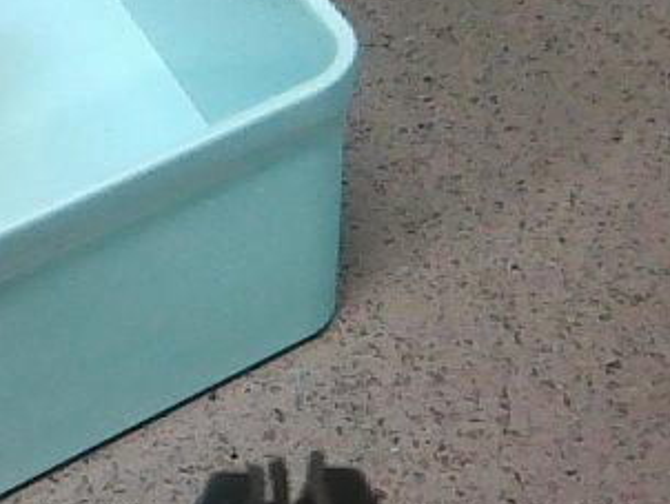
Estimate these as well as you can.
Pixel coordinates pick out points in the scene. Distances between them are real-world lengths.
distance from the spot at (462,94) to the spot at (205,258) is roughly 5.7 inches
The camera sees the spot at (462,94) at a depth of 14.2 inches.
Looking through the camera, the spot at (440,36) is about 14.9 inches away.
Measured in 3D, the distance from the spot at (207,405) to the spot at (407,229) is 3.2 inches.
